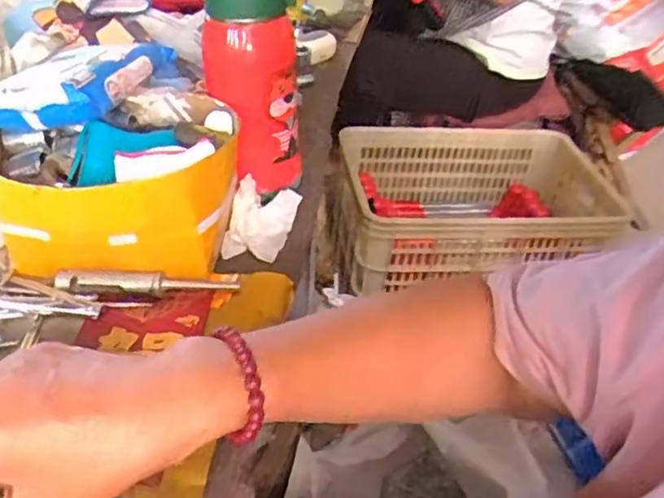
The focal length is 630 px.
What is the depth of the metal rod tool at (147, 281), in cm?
47.3
